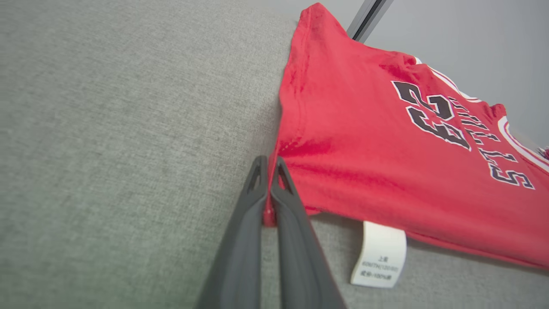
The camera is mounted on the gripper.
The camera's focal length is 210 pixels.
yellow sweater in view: No
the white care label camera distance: 102 mm
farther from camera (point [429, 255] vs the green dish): Green dish not found
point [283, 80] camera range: 176 mm
